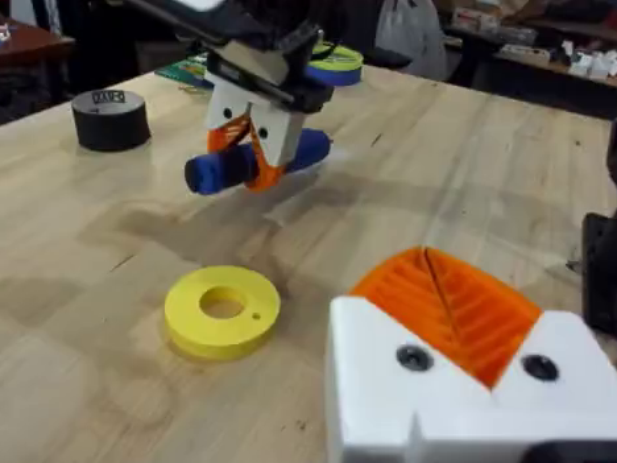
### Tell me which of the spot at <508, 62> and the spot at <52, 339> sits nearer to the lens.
Comparing the spot at <508, 62> and the spot at <52, 339>, the smaller distance from the camera belongs to the spot at <52, 339>.

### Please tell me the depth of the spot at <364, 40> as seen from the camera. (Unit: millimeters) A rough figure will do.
From the lens, the spot at <364, 40> is about 1556mm away.

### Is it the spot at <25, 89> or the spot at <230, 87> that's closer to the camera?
Of the spot at <25, 89> and the spot at <230, 87>, the shallower in depth is the spot at <230, 87>.

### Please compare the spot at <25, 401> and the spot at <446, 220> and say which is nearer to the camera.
Of the spot at <25, 401> and the spot at <446, 220>, the camera is closer to the spot at <25, 401>.

